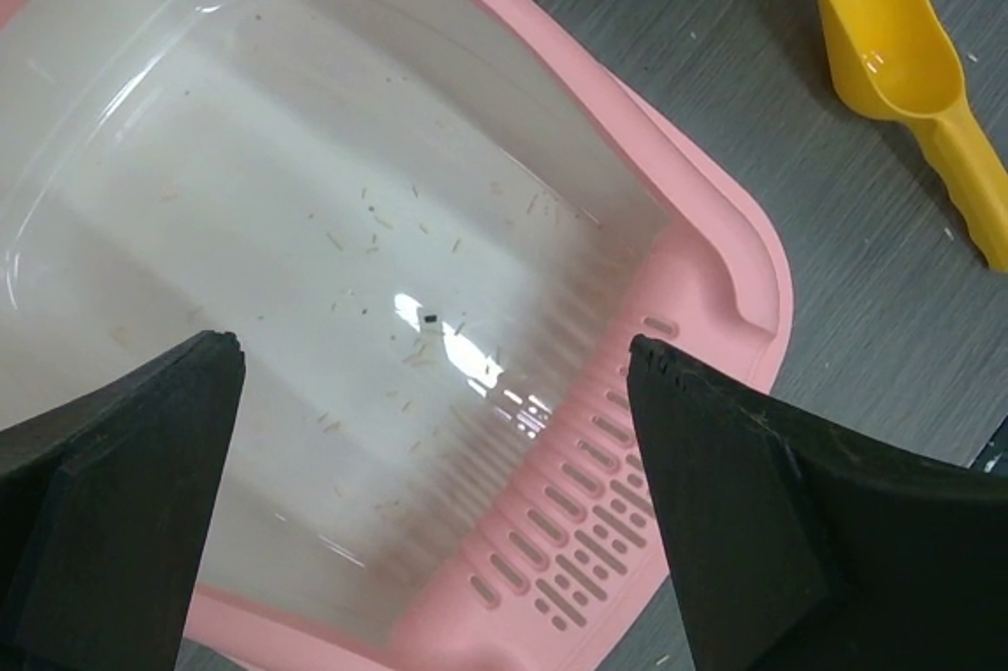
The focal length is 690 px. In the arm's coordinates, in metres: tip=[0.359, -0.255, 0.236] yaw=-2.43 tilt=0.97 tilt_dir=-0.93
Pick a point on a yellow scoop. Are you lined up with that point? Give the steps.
Yellow scoop: at (892, 58)
Where the gripper would land if lowered vertically: (397, 335)
Offset right in the picture: about 0.278 m
Offset up in the picture: about 0.154 m
Picture right, in the arm's axes = (cos(yaw), sin(yaw)) = (cos(-2.43), sin(-2.43)) = (-0.757, -0.653)
Picture up, in the arm's axes = (-sin(yaw), cos(yaw)) = (0.653, -0.757)
Move = offset right * picture right + offset up * picture up = 0.278 * (-0.757, -0.653) + 0.154 * (0.653, -0.757) = (-0.110, -0.298) m
New position = tip + move = (0.359, -0.255) + (-0.110, -0.298) = (0.249, -0.553) m
Distance to move = sqrt((-0.110)^2 + (-0.298)^2) = 0.318 m
Lined up (within 0.02 m)? 0.318 >= 0.02, so no
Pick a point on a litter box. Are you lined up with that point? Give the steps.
Litter box: at (202, 88)
Where the gripper would land if lowered vertically: (397, 335)
Offset right in the picture: about -0.102 m
Offset up in the picture: about 0.130 m
Picture right, in the arm's axes = (cos(yaw), sin(yaw)) = (cos(-2.43), sin(-2.43)) = (-0.757, -0.653)
Picture up, in the arm's axes = (-sin(yaw), cos(yaw)) = (0.653, -0.757)
Move = offset right * picture right + offset up * picture up = -0.102 * (-0.757, -0.653) + 0.130 * (0.653, -0.757) = (0.162, -0.032) m
New position = tip + move = (0.359, -0.255) + (0.162, -0.032) = (0.521, -0.287) m
Distance to move = sqrt(0.162^2 + (-0.032)^2) = 0.165 m
Lined up (within 0.02 m)? 0.165 >= 0.02, so no
